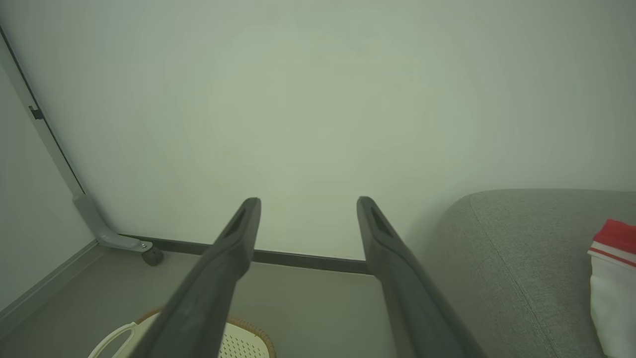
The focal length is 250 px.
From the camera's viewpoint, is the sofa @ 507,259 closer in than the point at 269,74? Yes.
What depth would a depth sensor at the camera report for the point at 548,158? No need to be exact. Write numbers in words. Forty-three centimetres.
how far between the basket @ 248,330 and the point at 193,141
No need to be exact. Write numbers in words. Forty-four centimetres.
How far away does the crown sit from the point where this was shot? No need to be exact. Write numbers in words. Not in the image.
